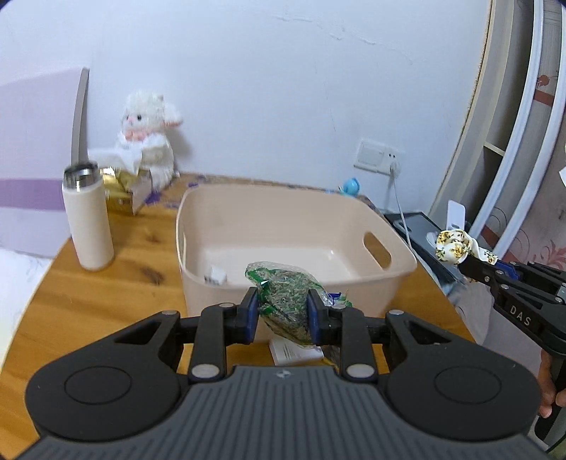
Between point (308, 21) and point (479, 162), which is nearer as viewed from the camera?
point (308, 21)

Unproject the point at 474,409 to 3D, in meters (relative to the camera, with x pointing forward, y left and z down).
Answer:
(0.036, -0.042, 0.040)

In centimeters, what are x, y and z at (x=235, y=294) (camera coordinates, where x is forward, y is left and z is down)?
(22.3, 4.2, 5.7)

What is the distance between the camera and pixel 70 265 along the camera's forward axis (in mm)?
310

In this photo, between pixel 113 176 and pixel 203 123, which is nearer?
pixel 113 176

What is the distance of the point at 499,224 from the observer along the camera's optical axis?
637 millimetres

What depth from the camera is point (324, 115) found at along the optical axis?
0.649 m

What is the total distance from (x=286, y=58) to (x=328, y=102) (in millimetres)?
162

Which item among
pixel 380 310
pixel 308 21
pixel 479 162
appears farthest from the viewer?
pixel 479 162

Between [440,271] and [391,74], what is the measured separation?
56.9cm

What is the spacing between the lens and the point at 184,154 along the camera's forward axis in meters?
0.643

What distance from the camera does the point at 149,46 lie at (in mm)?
459

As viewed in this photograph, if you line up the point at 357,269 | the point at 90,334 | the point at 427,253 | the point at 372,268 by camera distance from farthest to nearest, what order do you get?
the point at 427,253
the point at 357,269
the point at 372,268
the point at 90,334

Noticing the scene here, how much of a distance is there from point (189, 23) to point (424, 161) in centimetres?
81.6

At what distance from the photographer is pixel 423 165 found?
2.586 ft

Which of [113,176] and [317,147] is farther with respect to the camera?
[317,147]

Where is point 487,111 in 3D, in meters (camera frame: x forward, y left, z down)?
(0.668, -0.742, -0.427)

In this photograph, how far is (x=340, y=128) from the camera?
678mm

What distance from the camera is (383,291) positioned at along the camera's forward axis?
294mm

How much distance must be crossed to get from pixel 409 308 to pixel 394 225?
40.5cm

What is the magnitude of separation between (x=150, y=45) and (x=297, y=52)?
364mm

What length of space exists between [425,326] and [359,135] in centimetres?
70.7

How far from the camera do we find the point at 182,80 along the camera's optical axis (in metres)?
0.532
